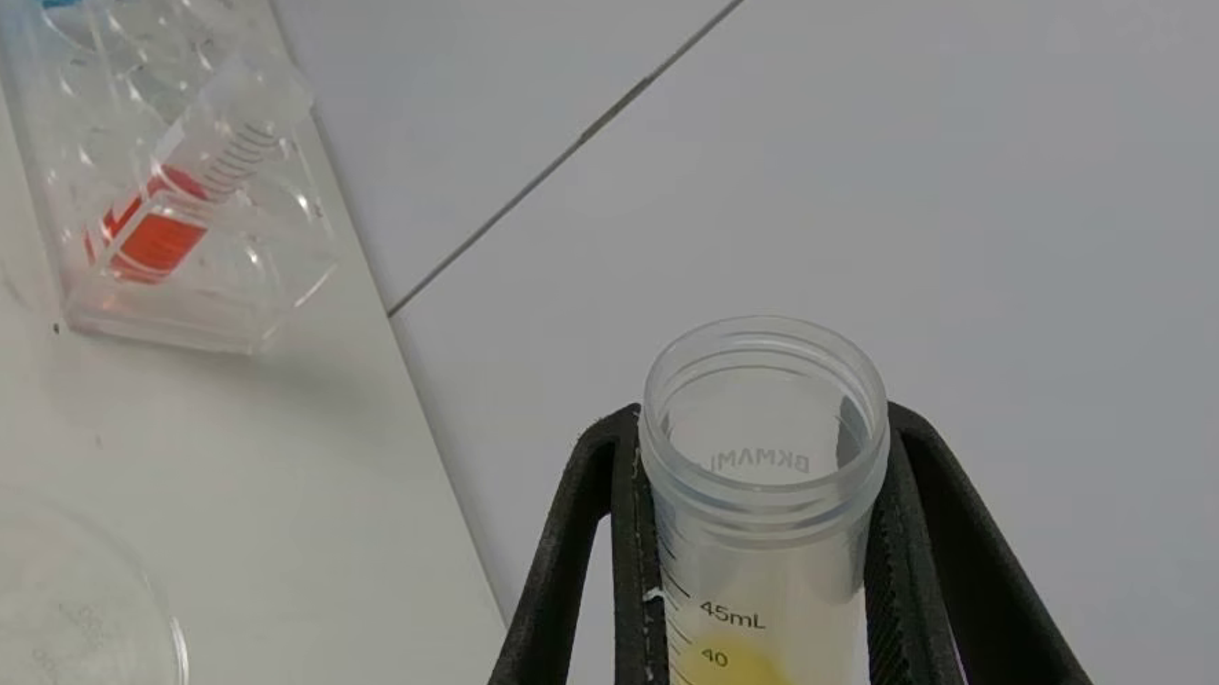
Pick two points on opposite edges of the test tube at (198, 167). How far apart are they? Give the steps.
Physical span ≈ 10.1 cm
Endpoints: (113, 271), (286, 61)
Span in the image = sqrt((286 - 113)^2 + (271 - 61)^2) = 272 px
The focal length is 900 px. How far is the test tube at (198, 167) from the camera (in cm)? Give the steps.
Distance = focal length * physical span / span in the image = 900 * 10.1 / 272 = 33.4 cm
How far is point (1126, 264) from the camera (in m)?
0.318
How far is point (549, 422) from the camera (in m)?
0.447
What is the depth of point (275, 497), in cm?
37.6
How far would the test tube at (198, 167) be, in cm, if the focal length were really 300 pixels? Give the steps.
Distance = focal length * physical span / span in the image = 300 * 10.1 / 272 = 11.1 cm
